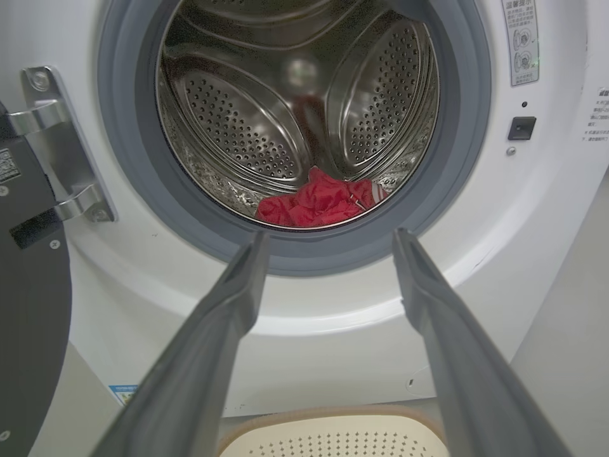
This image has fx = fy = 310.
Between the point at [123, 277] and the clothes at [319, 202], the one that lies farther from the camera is the clothes at [319, 202].
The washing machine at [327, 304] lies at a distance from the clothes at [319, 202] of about 16.2 cm.
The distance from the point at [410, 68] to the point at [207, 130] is 44.3 cm.
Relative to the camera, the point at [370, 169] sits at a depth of 70.4 cm.
